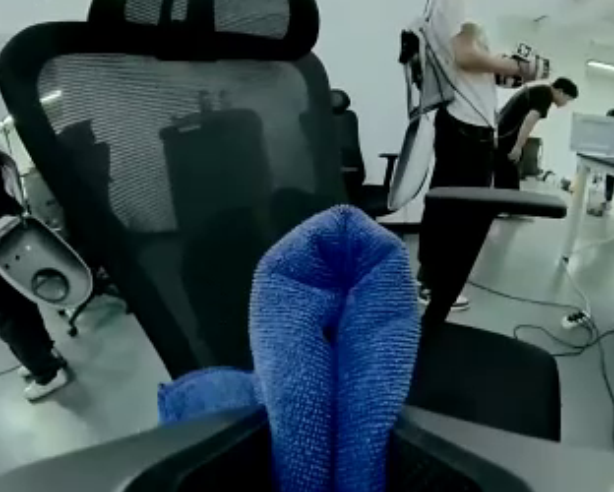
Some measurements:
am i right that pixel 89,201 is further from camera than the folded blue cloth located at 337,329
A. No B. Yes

B. Yes

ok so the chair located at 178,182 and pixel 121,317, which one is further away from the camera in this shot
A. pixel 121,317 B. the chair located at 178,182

A. pixel 121,317

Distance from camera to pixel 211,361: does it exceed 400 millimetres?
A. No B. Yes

A. No

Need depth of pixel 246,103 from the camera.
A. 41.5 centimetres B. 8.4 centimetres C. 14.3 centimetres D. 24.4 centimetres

A. 41.5 centimetres

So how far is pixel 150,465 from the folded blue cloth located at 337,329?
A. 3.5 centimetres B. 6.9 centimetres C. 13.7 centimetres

B. 6.9 centimetres

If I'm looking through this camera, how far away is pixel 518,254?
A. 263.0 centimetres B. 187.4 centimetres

B. 187.4 centimetres

